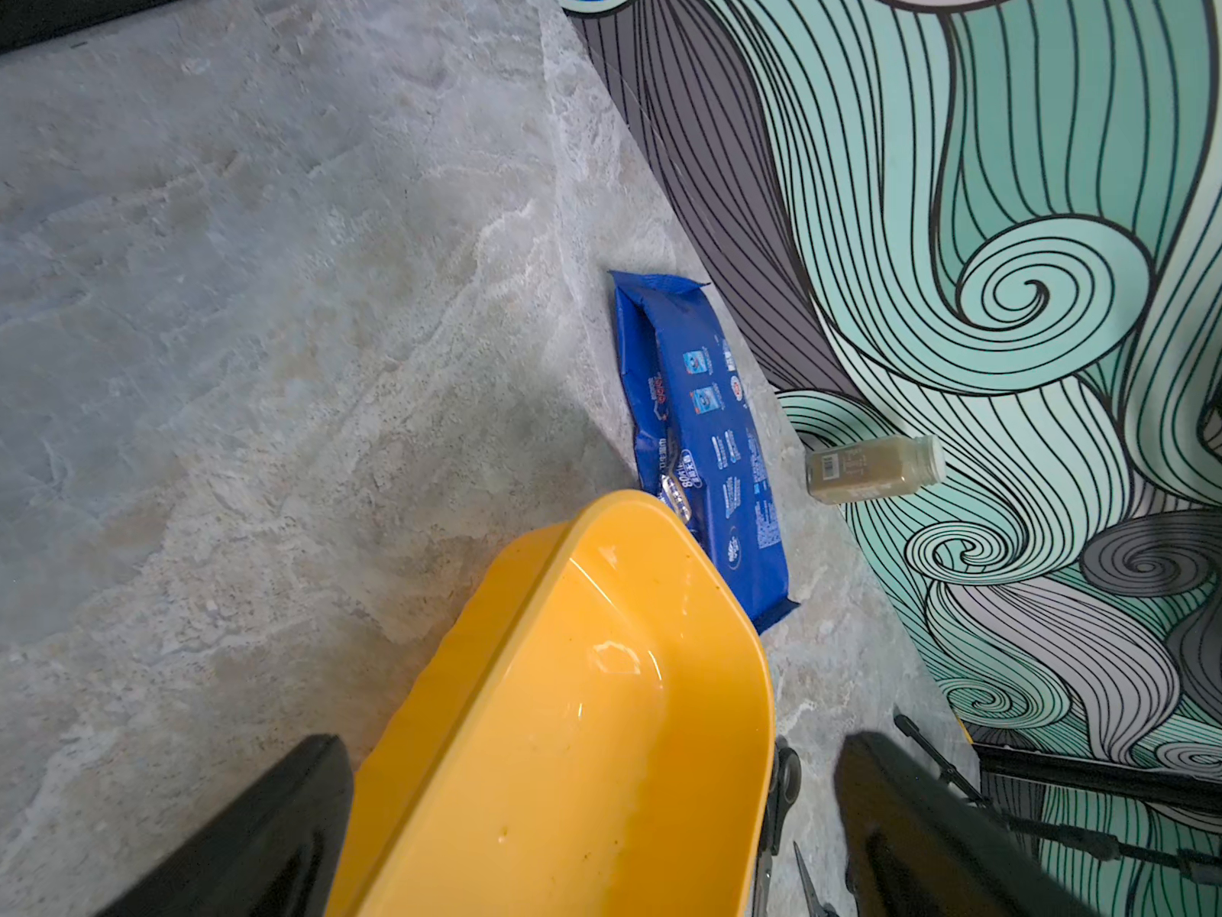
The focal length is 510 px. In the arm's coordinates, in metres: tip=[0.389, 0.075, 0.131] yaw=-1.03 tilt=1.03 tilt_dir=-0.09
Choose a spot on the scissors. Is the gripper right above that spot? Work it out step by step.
Scissors: pixel (783, 788)
Where the gripper would land: (347, 701)
Error right in the picture ~ 0.311 m
Error up in the picture ~ -0.078 m
Picture right, in the arm's axes = (cos(yaw), sin(yaw)) = (cos(-1.03), sin(-1.03)) = (0.515, -0.857)
Picture up, in the arm's axes = (-sin(yaw), cos(yaw)) = (0.857, 0.515)
Move = error right * picture right + error up * picture up = 0.311 * (0.515, -0.857) + (-0.078) * (0.857, 0.515) = (0.093, -0.307) m
Goal = tip + move = (0.389, 0.075) + (0.093, -0.307) = (0.482, -0.232) m
Distance to move = sqrt(0.093**2 + (-0.307)**2) = 0.321 m
Lined up (within 0.02 m)? 0.321 >= 0.02, so no
